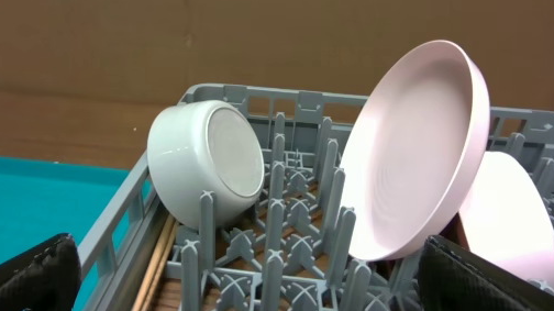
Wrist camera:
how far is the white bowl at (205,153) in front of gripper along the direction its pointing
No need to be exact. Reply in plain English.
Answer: 16 cm or so.
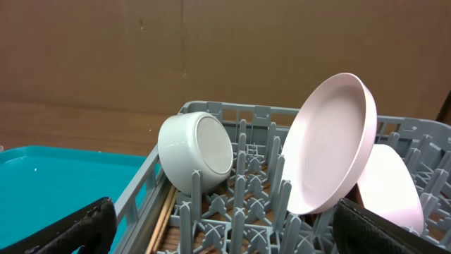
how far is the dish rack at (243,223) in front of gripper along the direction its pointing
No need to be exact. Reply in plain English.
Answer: 8 cm or so.
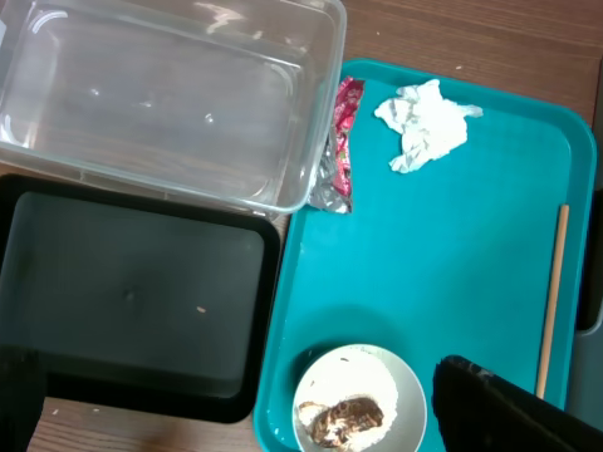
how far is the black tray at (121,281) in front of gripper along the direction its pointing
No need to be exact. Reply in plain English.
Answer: 26 cm or so.
